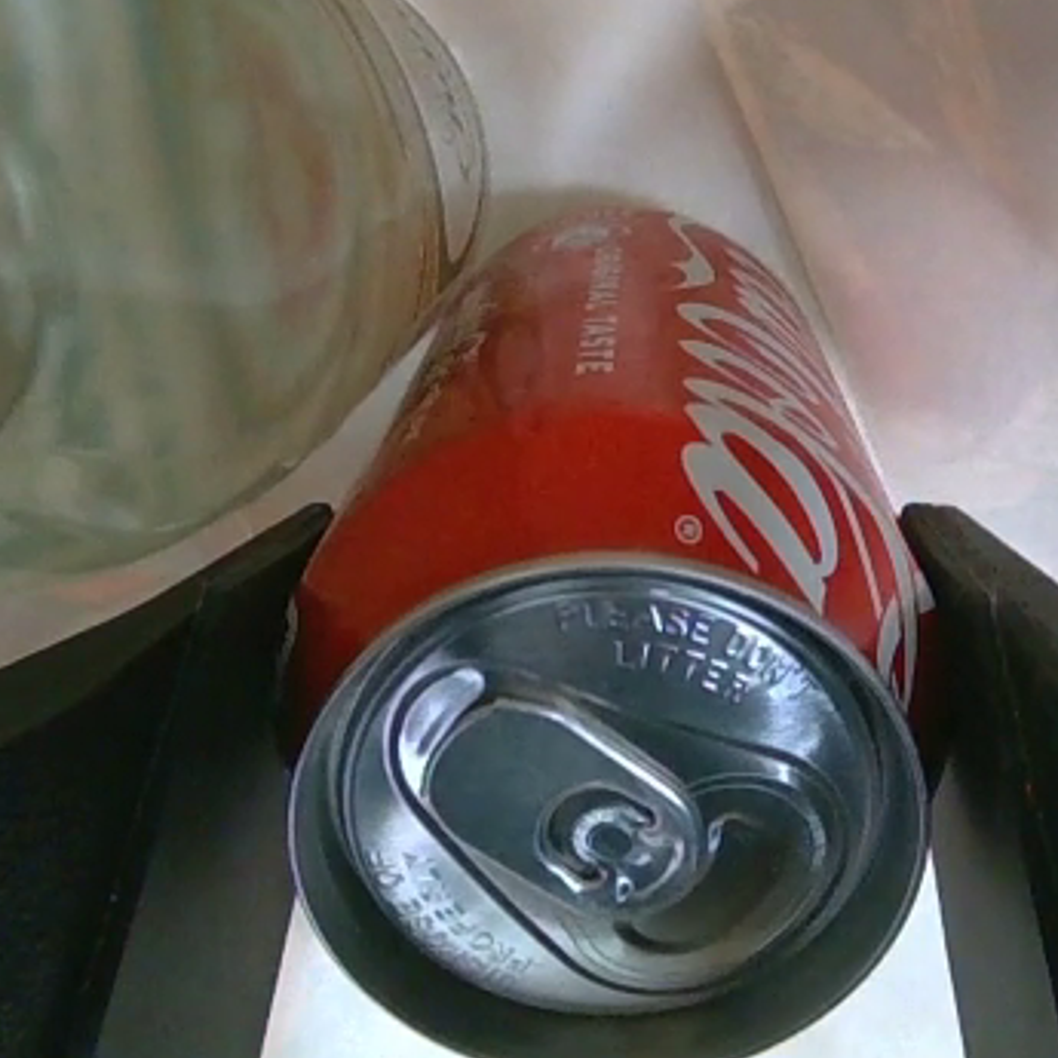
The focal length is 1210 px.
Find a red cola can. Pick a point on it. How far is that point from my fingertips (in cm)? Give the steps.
Where the fingertips would meet: pixel (627, 534), depth ~ 14.9 cm
Red cola can: pixel (608, 660), depth ~ 9.7 cm
Ahead = object depth - fingertip depth = 9.7 - 14.9 = -5.2 cm
Right of the fingertips ~ 0.1 cm
Down from the fingertips ~ 0.4 cm
Straight-line distance = sqrt(ahead**2 + right**2 + down**2) = sqrt((-5.2)**2 + 0.1**2 + 0.4**2) = 5.2 cm
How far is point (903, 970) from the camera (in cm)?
23.5
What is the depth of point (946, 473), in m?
0.209
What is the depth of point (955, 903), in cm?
11.5
